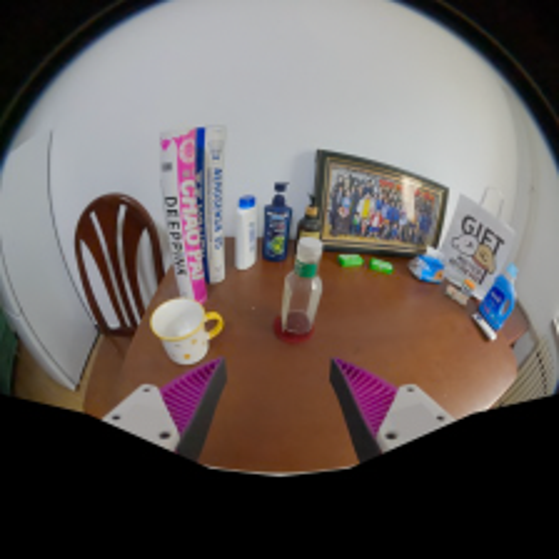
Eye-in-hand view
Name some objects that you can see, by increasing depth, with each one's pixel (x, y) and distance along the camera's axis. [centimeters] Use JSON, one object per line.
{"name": "pink box", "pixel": [178, 150], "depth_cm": 28.0}
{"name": "clear glass bottle", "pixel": [303, 285], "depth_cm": 35.7}
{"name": "white mug", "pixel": [178, 323], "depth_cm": 38.8}
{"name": "red coaster", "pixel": [293, 338], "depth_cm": 43.9}
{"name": "white bottle", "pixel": [245, 218], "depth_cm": 53.5}
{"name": "brown wooden chair", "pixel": [98, 223], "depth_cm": 54.4}
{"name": "dark blue pump bottle", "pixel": [278, 215], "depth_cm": 57.8}
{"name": "blue tissue pack", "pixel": [427, 268], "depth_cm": 65.0}
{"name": "green block", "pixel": [378, 265], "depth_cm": 67.6}
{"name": "green block", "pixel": [348, 260], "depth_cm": 67.7}
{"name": "framed group photo", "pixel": [365, 205], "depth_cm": 69.5}

